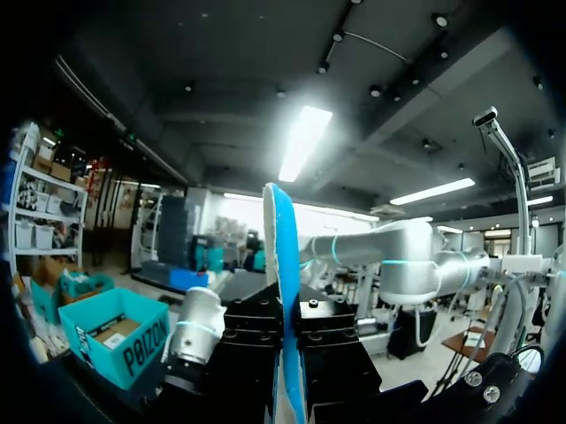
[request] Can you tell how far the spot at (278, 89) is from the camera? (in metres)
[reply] Approx. 2.16 metres.
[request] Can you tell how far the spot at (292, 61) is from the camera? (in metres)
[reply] Approx. 1.62 metres.
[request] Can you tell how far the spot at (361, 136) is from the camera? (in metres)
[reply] Approx. 2.57 metres.
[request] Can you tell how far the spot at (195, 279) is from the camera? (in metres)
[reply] Approx. 1.33 metres.
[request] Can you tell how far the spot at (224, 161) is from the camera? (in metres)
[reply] Approx. 4.50 metres.
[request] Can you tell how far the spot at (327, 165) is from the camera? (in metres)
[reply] Approx. 3.82 metres.
